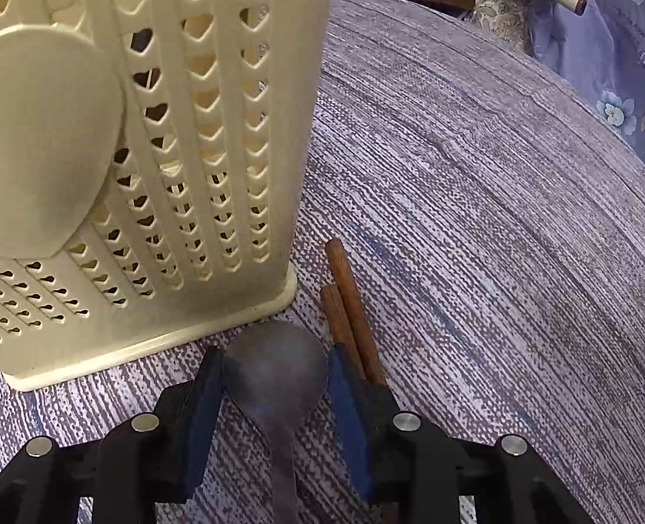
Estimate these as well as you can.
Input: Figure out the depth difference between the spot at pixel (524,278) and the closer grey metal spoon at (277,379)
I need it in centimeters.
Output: 4.3
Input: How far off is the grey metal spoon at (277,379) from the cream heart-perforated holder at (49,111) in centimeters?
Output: 10.2
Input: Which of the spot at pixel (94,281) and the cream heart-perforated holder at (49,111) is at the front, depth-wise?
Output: cream heart-perforated holder at (49,111)
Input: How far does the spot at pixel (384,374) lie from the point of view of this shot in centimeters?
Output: 12.7
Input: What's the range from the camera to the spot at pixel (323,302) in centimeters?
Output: 14.0
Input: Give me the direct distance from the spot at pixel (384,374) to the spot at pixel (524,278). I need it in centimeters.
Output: 9.0
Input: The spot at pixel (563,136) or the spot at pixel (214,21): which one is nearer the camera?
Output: spot at pixel (214,21)
